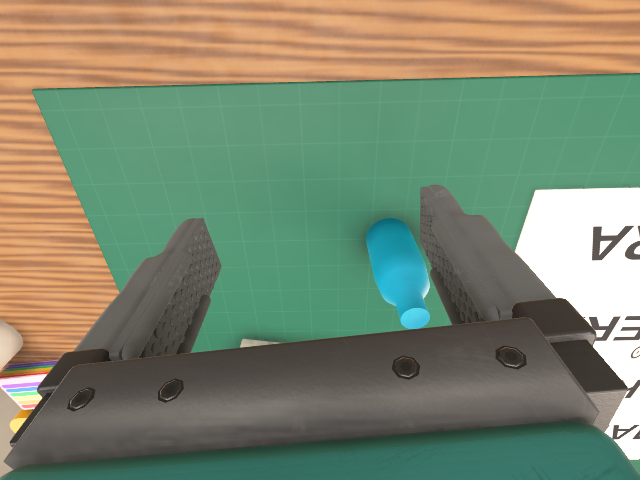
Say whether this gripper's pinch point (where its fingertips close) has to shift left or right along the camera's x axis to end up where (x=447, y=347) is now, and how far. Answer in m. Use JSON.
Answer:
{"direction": "right", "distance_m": 0.026}

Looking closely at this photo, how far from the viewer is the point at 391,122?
0.43 m

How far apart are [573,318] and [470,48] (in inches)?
16.22

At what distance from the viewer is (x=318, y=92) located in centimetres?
40.8

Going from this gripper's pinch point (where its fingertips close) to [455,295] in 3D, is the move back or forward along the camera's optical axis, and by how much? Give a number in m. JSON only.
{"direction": "back", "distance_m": 0.041}

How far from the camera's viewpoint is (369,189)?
0.47 meters

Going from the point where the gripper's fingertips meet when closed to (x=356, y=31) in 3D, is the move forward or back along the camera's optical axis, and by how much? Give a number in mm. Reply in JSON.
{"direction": "forward", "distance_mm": 225}

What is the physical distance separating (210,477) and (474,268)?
78 millimetres

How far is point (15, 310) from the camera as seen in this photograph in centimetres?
60.0

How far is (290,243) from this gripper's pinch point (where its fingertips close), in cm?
37.0

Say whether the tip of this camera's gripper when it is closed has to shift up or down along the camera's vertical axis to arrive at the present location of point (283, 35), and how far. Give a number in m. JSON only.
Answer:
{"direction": "up", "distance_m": 0.227}

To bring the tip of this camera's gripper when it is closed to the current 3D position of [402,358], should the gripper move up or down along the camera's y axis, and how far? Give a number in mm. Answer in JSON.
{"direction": "down", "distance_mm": 26}

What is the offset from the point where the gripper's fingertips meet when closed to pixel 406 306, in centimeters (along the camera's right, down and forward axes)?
(9.7, 7.7, 21.4)

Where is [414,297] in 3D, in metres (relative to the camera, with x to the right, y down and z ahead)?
(0.105, 0.064, 0.375)

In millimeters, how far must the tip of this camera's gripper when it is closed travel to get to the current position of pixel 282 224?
354

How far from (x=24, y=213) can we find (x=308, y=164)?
429mm

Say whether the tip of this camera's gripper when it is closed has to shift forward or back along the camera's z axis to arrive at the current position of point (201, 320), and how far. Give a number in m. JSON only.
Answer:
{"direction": "back", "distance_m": 0.025}

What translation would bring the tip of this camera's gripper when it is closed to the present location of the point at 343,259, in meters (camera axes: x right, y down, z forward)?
(0.040, 0.036, 0.383)

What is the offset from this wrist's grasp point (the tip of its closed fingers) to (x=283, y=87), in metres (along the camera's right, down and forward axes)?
(-0.041, -0.179, 0.252)

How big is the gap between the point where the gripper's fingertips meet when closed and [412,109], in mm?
330
